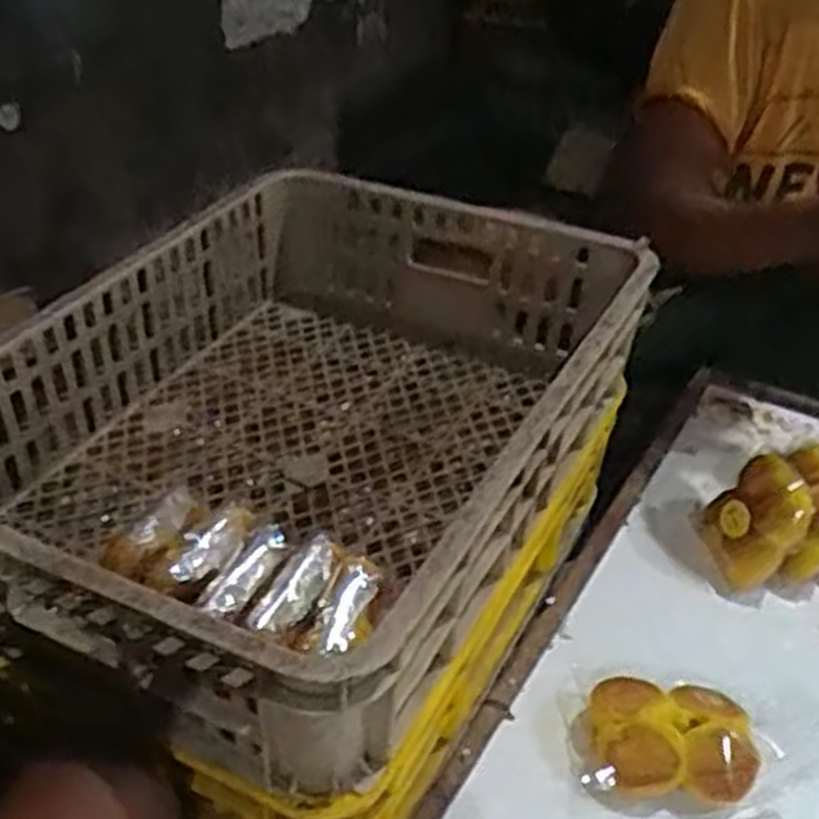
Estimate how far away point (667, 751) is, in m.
0.736
